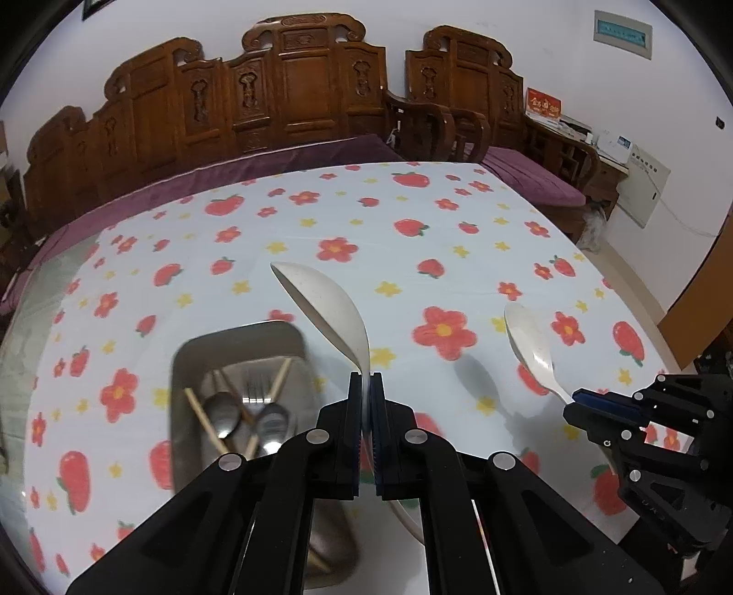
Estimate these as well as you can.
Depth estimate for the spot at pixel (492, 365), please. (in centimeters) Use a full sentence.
The spot at pixel (492, 365) has a depth from the camera of 27.1 centimeters.
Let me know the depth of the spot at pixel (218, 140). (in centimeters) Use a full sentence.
Measured from the camera, the spot at pixel (218, 140) is 91.4 centimeters away.
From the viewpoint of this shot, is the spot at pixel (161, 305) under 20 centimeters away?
Nope.
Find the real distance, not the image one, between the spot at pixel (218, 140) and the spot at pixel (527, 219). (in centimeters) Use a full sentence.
Taking depth into account, the spot at pixel (218, 140) and the spot at pixel (527, 219) are 117.8 centimeters apart.
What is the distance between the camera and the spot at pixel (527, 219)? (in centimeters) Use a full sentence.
Relative to the camera, the spot at pixel (527, 219) sits at a depth of 47.6 centimeters.
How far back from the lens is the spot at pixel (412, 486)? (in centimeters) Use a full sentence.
The spot at pixel (412, 486) is at a depth of 6.8 centimeters.
